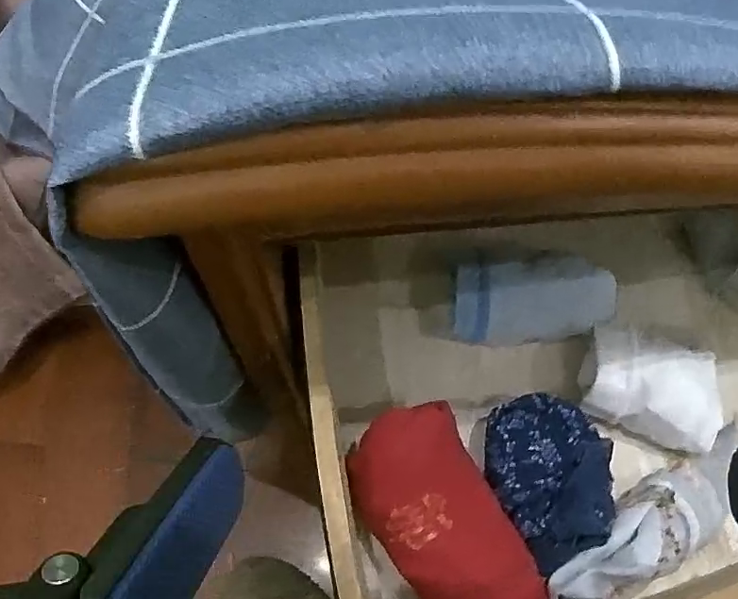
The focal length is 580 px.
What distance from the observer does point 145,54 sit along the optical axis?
0.152 meters

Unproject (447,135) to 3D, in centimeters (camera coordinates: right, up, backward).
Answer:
(2.0, 4.3, -14.6)

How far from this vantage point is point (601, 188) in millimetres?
160

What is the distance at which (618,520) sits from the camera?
0.273 m

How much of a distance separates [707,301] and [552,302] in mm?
140

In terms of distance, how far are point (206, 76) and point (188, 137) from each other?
0.68 inches

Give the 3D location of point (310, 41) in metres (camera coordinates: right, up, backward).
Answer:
(-0.018, 0.068, -0.145)

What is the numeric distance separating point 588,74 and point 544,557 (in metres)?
0.237

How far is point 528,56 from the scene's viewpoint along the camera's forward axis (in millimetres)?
138

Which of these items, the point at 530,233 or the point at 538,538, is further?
the point at 530,233

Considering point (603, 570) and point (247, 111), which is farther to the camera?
point (603, 570)

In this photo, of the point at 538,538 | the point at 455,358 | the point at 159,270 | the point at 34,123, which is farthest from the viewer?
the point at 34,123

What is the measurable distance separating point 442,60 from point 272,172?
5.2 cm

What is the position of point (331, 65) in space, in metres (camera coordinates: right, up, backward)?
(-0.011, 0.058, -0.138)

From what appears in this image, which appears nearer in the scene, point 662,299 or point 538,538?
point 538,538

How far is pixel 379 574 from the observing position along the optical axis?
0.965 feet

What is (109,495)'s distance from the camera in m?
0.565

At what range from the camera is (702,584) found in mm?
260

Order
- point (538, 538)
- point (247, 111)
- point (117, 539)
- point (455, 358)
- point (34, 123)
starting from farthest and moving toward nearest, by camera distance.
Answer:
point (34, 123), point (455, 358), point (538, 538), point (247, 111), point (117, 539)

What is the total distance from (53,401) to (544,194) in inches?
25.35

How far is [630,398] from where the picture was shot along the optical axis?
0.984 ft

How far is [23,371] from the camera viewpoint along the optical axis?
0.631 meters

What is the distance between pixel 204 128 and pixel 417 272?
0.253 m
